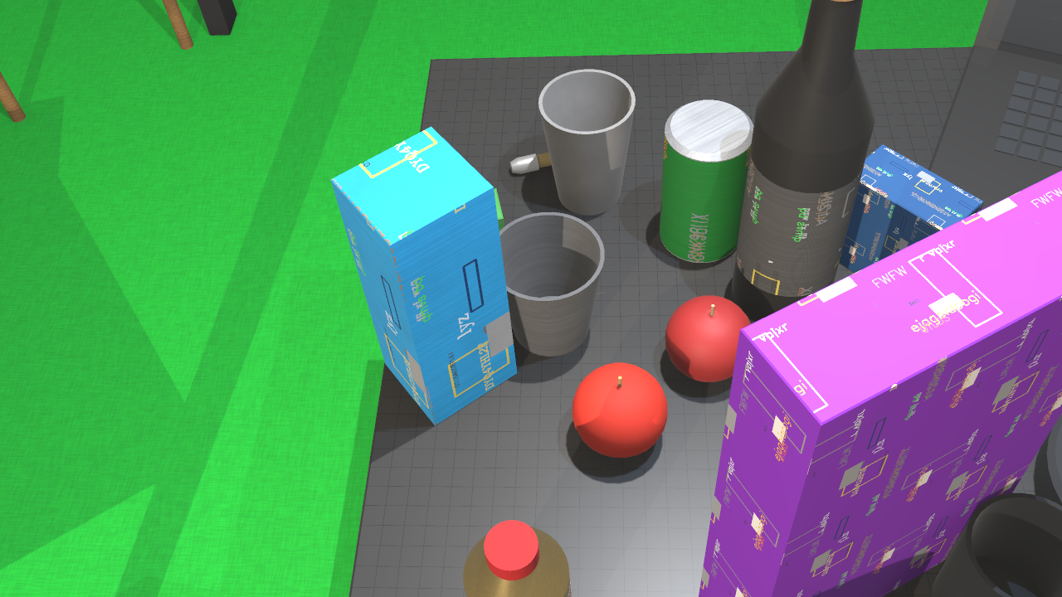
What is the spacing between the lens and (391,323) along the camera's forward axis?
28.72 inches

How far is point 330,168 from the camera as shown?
2.08m

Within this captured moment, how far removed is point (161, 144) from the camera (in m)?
2.15

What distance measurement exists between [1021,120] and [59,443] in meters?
1.48

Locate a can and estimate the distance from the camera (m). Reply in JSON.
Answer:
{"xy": [703, 179], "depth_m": 0.785}

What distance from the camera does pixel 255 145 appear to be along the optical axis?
213.1cm

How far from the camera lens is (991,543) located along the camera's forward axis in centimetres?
67.7

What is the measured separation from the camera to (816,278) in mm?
774

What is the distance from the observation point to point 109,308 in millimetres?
1891

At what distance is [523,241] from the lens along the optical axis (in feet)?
2.64

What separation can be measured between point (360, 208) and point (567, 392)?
0.23 meters

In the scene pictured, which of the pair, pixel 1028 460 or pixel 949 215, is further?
pixel 949 215

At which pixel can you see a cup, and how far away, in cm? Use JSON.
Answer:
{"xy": [549, 271], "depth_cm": 83.0}

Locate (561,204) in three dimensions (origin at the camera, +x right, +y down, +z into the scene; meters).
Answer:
(0.026, -0.081, 0.914)

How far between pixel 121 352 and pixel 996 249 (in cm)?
163.5

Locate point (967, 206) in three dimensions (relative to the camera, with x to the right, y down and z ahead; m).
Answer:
(0.312, -0.066, 0.761)

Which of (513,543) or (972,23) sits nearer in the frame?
(513,543)

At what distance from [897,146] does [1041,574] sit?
0.40m

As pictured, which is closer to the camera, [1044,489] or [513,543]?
[513,543]
